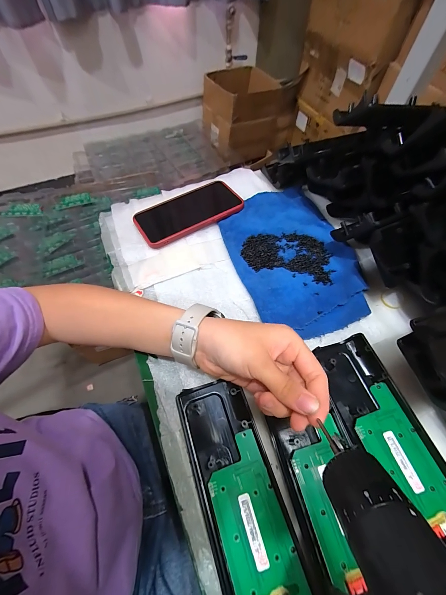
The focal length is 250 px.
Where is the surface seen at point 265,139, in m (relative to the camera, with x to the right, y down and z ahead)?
(0.260, -0.972, 1.565)

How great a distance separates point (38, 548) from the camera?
0.210 metres

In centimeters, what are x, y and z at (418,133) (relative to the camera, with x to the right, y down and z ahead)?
(18.9, -15.9, 24.5)

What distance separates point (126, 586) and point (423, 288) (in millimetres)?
470

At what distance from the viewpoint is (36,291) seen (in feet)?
0.994

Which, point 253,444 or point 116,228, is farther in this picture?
point 116,228

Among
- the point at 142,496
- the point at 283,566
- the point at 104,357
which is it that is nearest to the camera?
the point at 283,566

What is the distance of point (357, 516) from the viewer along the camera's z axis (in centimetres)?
11.0

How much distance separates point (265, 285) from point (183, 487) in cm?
23.5

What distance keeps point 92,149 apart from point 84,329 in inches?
56.49

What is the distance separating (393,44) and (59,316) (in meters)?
1.439

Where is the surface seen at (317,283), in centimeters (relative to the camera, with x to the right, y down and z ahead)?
(12.6, -1.9, 33.8)

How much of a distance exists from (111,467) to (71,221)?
72.7 cm

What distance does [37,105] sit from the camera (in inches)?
46.22

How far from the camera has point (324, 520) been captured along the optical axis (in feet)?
0.696

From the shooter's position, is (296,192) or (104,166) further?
(104,166)

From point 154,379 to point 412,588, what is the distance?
244mm

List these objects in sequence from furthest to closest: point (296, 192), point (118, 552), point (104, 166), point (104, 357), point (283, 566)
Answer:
1. point (104, 166)
2. point (104, 357)
3. point (296, 192)
4. point (118, 552)
5. point (283, 566)

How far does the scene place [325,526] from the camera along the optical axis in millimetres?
209

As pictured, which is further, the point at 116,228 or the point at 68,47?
the point at 68,47

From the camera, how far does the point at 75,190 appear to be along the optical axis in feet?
2.838

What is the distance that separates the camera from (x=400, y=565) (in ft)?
0.297

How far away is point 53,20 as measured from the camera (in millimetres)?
963
